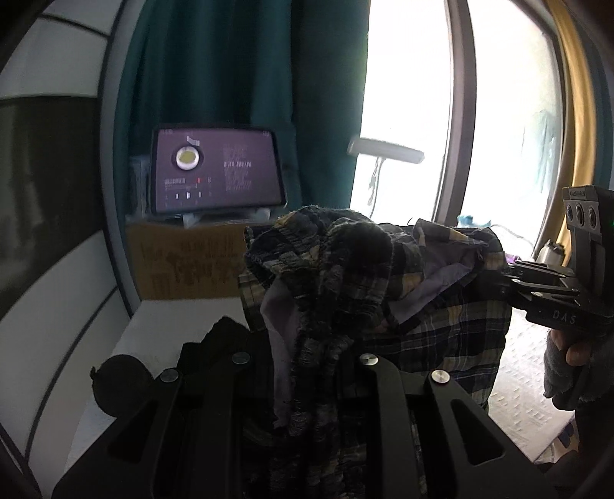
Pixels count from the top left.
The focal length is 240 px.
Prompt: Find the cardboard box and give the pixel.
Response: x=184, y=261

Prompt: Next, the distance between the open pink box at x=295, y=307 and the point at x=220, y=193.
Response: Not found

